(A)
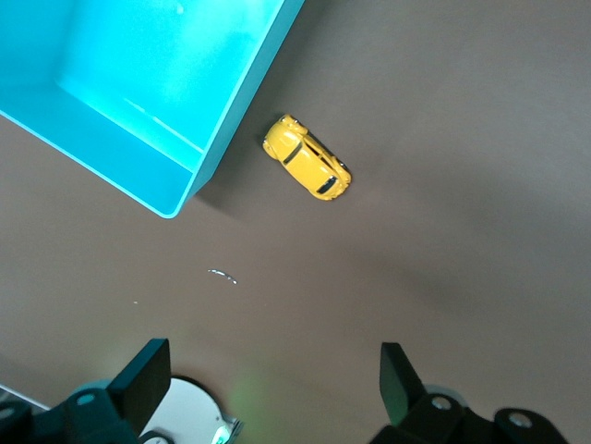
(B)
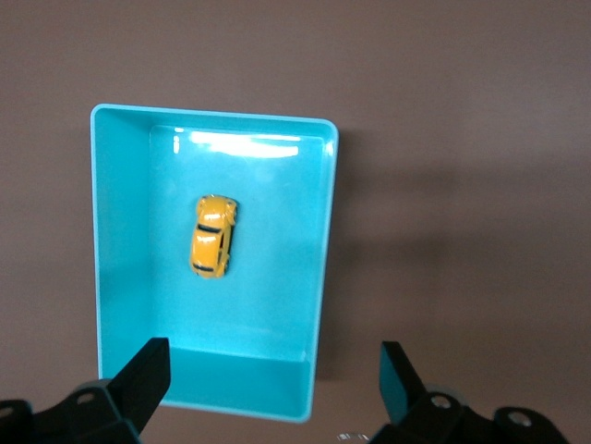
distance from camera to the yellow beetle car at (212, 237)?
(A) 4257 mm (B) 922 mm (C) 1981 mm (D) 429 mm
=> (D) 429 mm
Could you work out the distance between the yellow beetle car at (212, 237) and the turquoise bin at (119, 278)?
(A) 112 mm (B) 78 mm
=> (A) 112 mm
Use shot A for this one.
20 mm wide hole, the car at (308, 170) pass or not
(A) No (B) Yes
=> (A) No
